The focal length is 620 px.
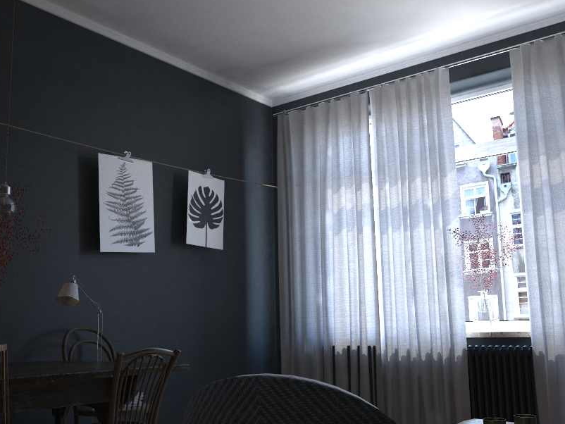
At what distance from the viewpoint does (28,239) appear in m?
3.75

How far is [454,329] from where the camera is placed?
4.33 metres

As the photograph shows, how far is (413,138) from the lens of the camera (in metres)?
4.76

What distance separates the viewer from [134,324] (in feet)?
14.1

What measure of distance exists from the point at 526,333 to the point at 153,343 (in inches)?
101

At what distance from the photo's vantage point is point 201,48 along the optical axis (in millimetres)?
4771

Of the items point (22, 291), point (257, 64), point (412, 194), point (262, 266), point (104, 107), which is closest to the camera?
point (22, 291)

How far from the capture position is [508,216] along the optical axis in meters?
4.64

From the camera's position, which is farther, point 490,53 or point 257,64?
point 257,64

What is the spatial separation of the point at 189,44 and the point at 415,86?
1739mm

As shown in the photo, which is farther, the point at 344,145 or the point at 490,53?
the point at 344,145

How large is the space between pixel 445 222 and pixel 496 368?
1048 mm

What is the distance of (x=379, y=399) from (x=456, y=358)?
0.70 meters

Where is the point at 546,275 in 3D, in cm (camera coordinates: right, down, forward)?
(169, 41, 401)

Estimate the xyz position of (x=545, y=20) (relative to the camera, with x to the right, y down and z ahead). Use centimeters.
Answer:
(184, -134, 445)

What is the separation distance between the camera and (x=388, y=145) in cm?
484

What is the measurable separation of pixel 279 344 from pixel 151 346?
144 cm

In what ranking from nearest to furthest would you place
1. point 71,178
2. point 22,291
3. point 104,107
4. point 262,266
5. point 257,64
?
point 22,291 < point 71,178 < point 104,107 < point 257,64 < point 262,266

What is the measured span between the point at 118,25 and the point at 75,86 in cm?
57

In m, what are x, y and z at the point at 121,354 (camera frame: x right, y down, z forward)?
(-0.61, 0.54, 2.35)

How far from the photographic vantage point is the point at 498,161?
4746 millimetres

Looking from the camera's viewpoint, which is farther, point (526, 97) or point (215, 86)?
point (215, 86)

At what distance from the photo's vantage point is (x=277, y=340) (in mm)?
5504
